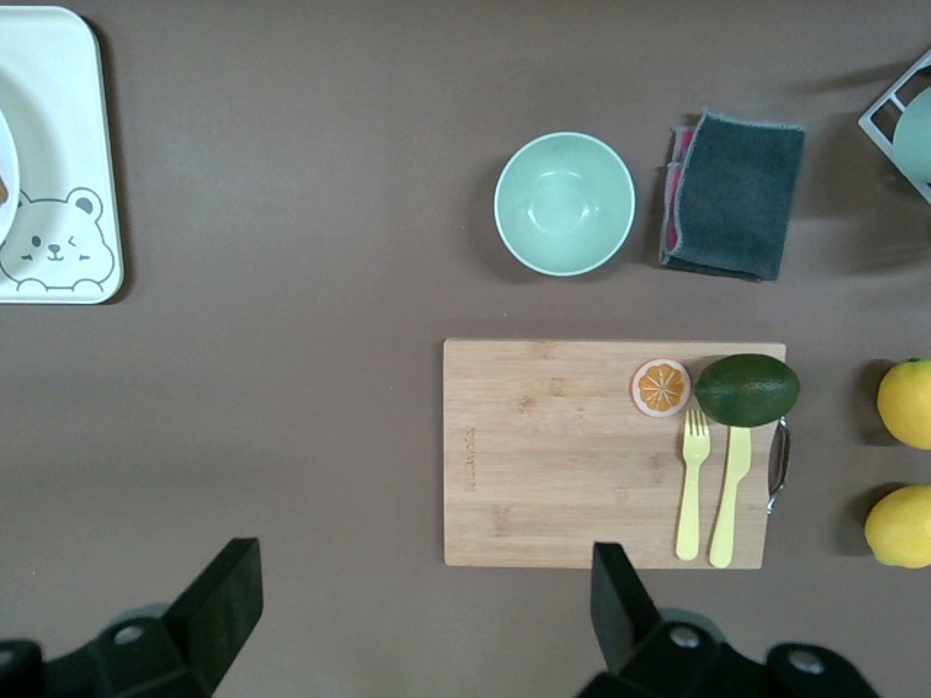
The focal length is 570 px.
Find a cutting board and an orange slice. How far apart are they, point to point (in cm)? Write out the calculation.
Cutting board: at (557, 468), depth ≈ 56.6 cm
Orange slice: at (661, 386), depth ≈ 54.2 cm
Difference across the image ≈ 12.8 cm
Depth difference = 56.6 - 54.2 = 2.4 cm
Straight-line distance = sqrt(difference across the image^2 + depth difference^2) = sqrt(12.8^2 + 2.4^2) = 13.0 cm
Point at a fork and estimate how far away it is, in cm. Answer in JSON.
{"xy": [696, 442], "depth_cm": 54.6}
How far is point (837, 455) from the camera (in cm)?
56.7
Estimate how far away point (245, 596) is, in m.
0.14
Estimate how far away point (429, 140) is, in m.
0.53
